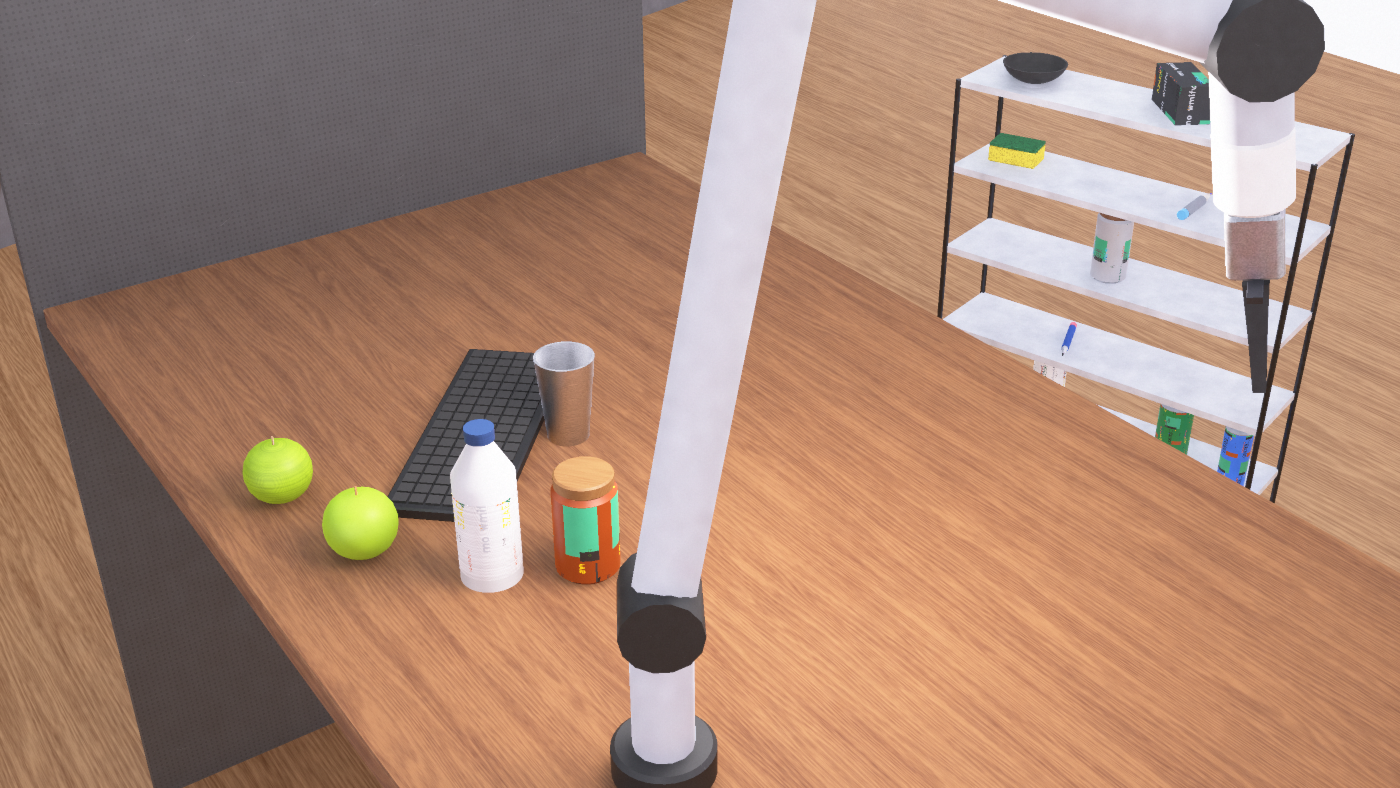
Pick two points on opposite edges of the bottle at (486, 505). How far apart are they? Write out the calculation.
Real span ≈ 6.2 cm
Opposite edges: (453, 508), (517, 503)
Span in pixels = √((517 - 453)² + (508 - 503)²) = 64 px
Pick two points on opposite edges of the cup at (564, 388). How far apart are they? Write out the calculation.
Real span ≈ 12.0 cm
Opposite edges: (564, 342), (564, 445)
Span in pixels = 445 - 342 = 103 px
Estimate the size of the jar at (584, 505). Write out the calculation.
Real span ≈ 13.0 cm
Opposite edges: (582, 456), (588, 584)
Span in pixels = √((588 - 582)² + (584 - 456)²) = 128 px
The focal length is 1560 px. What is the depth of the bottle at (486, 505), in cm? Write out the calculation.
Distance from the camera = focal length × real span / span in pixels = 1560 × 6.2 / 64 = 151.1 cm
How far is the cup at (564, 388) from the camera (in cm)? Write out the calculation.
Distance from the camera = focal length × real span / span in pixels = 1560 × 12.0 / 103 = 181.7 cm
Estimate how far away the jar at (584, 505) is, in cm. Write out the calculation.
Distance from the camera = focal length × real span / span in pixels = 1560 × 13.0 / 128 = 158.4 cm
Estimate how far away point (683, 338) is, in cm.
112.5
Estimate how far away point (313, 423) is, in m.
1.864
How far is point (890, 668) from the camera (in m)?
1.476
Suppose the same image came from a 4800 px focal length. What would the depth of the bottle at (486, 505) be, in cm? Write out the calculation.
Distance from the camera = focal length × real span / span in pixels = 4800 × 6.2 / 64 = 465.0 cm
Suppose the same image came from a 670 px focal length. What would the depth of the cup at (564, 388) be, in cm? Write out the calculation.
Distance from the camera = focal length × real span / span in pixels = 670 × 12.0 / 103 = 78.1 cm
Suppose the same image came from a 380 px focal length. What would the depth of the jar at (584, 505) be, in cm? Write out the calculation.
Distance from the camera = focal length × real span / span in pixels = 380 × 13.0 / 128 = 38.6 cm
